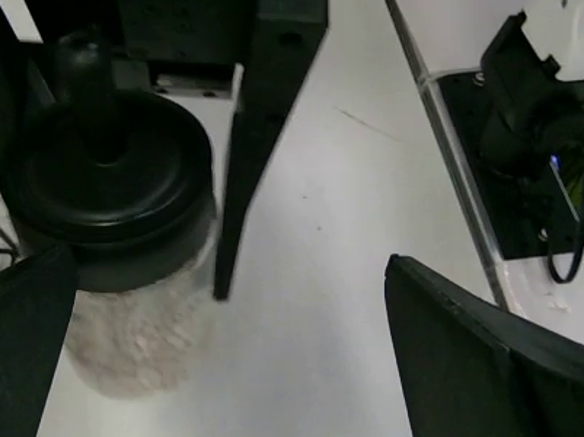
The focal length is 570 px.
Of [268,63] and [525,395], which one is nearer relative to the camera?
[525,395]

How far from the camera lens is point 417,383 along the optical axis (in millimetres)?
124

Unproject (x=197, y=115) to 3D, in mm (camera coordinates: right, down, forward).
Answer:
(-92, -100, 548)

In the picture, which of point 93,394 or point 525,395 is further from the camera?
point 93,394

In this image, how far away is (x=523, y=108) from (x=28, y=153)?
366mm

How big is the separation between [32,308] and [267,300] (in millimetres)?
350

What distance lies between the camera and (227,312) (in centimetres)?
45.9

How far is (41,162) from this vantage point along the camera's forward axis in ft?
0.53

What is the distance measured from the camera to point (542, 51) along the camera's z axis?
1.323 feet

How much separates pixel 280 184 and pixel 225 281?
0.983ft

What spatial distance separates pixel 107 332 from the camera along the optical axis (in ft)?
0.60

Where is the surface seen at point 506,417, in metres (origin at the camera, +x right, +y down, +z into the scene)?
(0.029, 0.027, 0.082)

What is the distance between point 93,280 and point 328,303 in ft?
1.05

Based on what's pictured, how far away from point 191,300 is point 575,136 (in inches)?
14.17

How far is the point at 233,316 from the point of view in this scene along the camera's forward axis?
0.46 metres

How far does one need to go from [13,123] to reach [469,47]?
0.52 m

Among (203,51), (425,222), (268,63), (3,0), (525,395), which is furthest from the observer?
(3,0)

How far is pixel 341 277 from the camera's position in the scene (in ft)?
1.57

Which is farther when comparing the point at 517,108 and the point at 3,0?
the point at 3,0

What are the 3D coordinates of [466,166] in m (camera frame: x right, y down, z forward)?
(0.158, -0.047, 0.531)

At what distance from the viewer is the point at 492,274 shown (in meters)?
0.48

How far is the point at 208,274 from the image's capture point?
207mm

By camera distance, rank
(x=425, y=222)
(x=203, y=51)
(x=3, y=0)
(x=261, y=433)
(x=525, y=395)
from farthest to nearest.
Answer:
(x=3, y=0) > (x=425, y=222) > (x=261, y=433) > (x=203, y=51) > (x=525, y=395)
